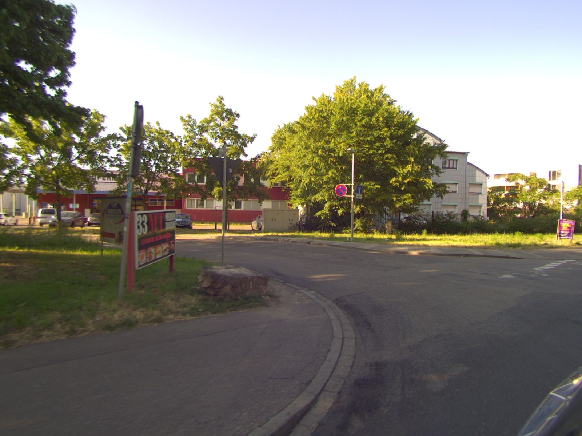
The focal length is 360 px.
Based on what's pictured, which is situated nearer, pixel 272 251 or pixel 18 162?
pixel 272 251

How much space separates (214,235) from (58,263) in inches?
560

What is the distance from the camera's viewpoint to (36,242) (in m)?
12.3

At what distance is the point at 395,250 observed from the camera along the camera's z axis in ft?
49.8

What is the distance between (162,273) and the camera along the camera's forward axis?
23.9ft

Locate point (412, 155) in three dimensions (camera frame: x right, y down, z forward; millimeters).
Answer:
(7905, -3954, 24084)

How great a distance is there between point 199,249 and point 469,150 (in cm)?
5013

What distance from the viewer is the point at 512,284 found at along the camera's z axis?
27.2 feet

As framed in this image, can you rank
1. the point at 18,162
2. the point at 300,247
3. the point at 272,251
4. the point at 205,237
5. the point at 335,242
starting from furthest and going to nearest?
the point at 18,162
the point at 205,237
the point at 335,242
the point at 300,247
the point at 272,251

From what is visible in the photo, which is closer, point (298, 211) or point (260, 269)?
point (260, 269)

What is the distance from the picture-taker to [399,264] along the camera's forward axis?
1132cm

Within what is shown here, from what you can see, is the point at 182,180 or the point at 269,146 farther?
the point at 269,146

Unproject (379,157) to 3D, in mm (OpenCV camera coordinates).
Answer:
(6278, -4116, 25944)

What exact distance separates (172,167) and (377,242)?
59.4 feet

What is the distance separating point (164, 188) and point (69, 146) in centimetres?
714

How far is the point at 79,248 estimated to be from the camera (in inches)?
484

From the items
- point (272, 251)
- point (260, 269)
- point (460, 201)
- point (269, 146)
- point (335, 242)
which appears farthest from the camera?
point (460, 201)

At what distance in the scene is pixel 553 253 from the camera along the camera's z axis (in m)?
14.5

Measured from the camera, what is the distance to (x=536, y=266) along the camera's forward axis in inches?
436

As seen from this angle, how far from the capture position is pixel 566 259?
1282cm

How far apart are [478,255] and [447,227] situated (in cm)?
1633

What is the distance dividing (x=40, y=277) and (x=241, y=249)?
9295mm

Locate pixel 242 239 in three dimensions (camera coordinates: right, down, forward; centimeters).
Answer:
(-272, 118, 2013)
